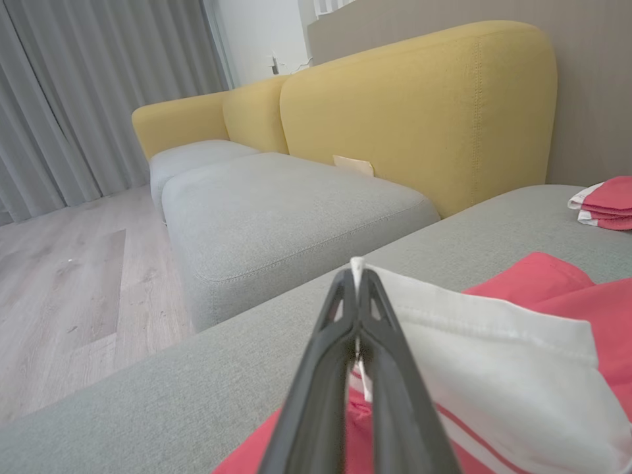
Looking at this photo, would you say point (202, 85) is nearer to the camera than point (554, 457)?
No
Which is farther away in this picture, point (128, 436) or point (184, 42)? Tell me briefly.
That would be point (184, 42).
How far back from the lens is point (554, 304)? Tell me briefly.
23 centimetres.
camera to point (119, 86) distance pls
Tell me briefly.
Around 314 centimetres.
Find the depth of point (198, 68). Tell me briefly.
Roughly 338 centimetres.
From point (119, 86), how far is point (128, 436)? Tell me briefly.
About 365 centimetres.
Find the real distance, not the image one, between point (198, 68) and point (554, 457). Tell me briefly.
I get 392 centimetres.
